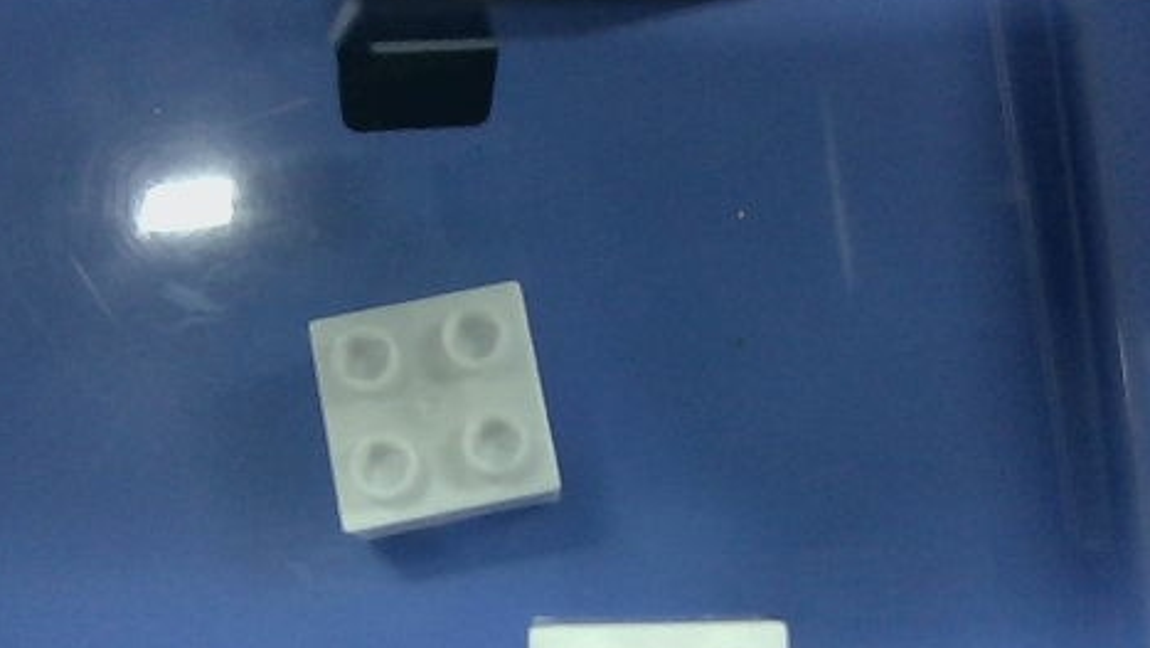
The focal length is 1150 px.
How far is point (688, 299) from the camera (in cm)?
19.1
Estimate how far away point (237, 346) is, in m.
0.189
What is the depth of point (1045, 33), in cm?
20.0
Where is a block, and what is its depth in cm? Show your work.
Position in the image: (429, 388)
Endpoints: (410, 301), (454, 518)
Apparent size = √((454 − 410)² + (518 − 301)²) = 221 px
True size ≈ 3.3 cm
Distance = focal length × true size ÷ apparent size = 1150 × 3.3 ÷ 221 = 17.2 cm
